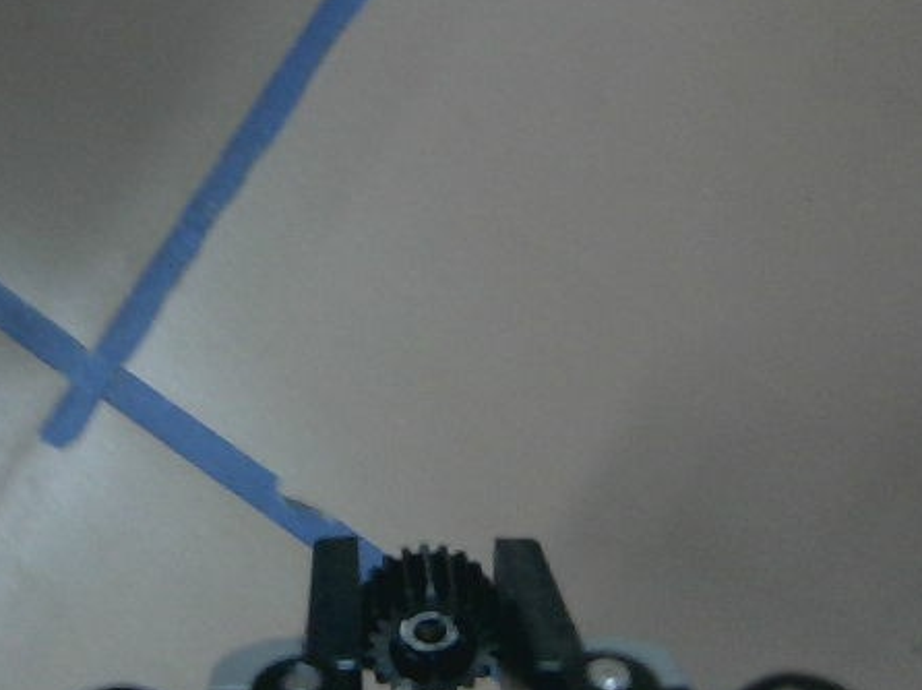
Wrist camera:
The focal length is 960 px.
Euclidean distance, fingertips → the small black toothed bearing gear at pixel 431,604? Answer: approx. 14 millimetres
